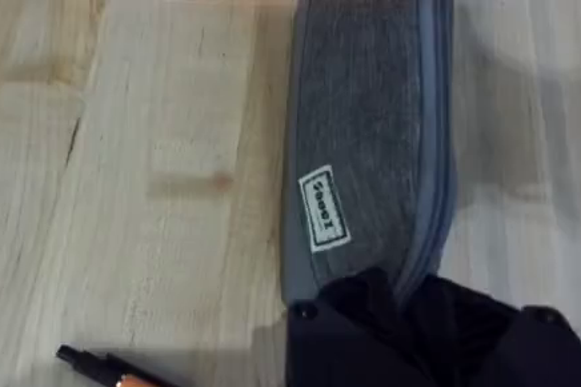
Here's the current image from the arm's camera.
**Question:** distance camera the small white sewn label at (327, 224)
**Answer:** About 0.217 meters from the camera.

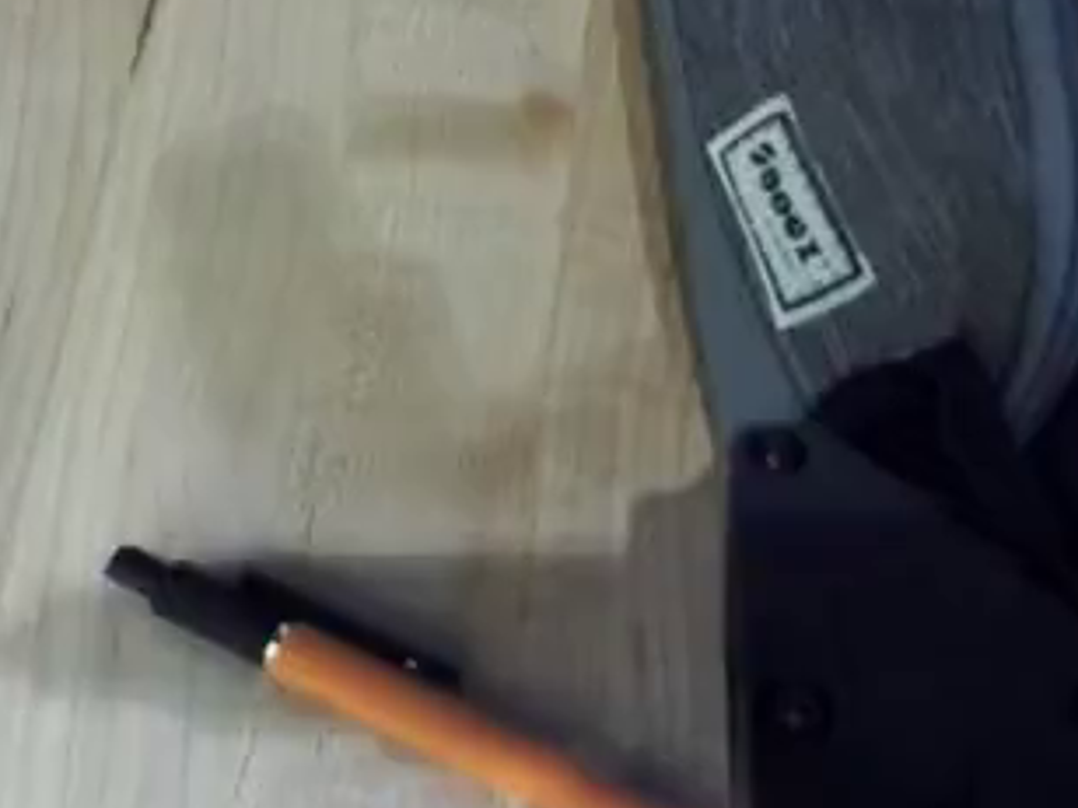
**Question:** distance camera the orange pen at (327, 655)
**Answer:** About 0.220 meters from the camera.

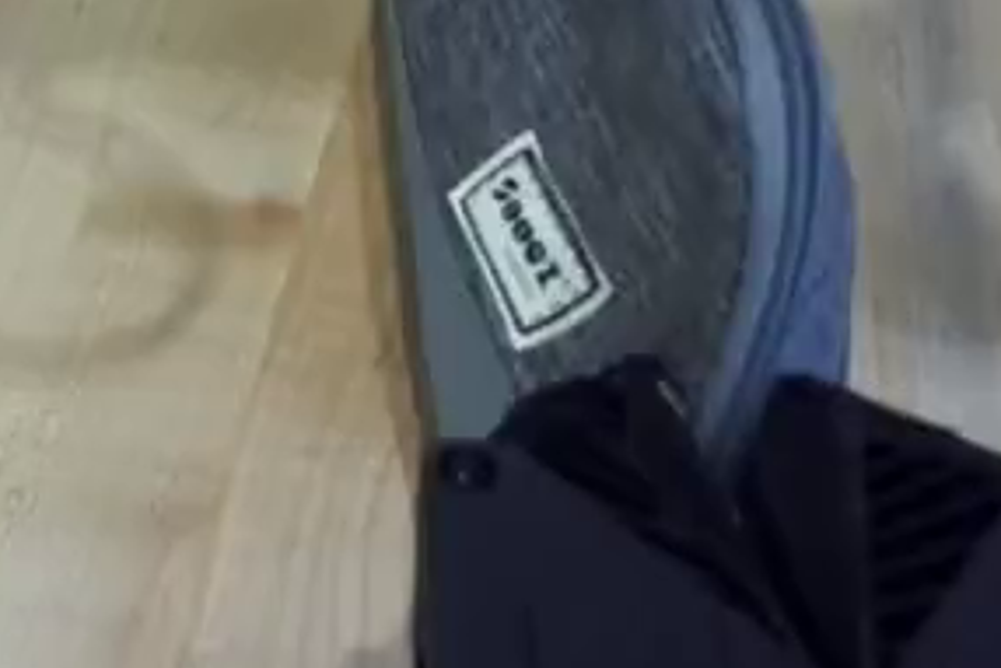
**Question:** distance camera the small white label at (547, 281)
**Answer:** About 0.220 meters from the camera.

